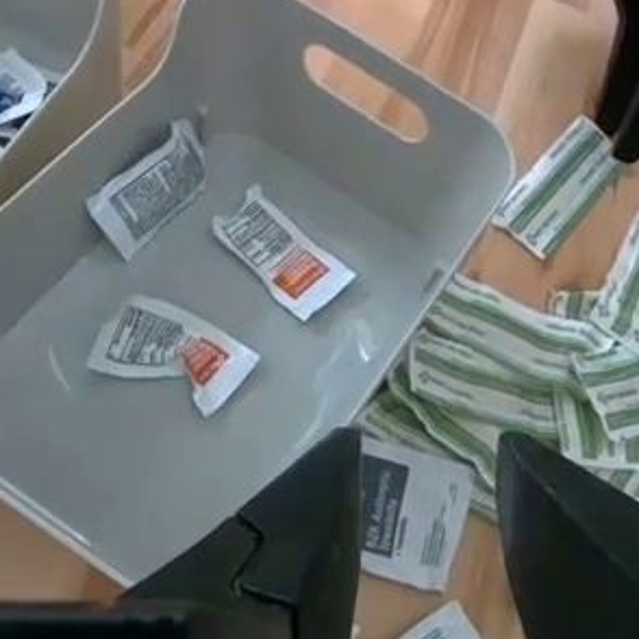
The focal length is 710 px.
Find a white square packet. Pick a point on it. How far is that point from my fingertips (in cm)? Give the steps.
Where the fingertips would meet: pixel (435, 473), depth ≈ 11.0 cm
White square packet: pixel (409, 514), depth ≈ 27.1 cm
Ahead = object depth − fingertip depth = 27.1 − 11.0 = 16.1 cm
Right of the fingertips ≈ 0.5 cm
Down from the fingertips ≈ 4.4 cm
Distance = √(ahead² + right² + down²) = √(16.1² + 0.5² + 4.4²) = 16.7 cm
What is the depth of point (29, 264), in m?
0.258
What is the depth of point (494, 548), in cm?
27.4
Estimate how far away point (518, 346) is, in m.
0.309
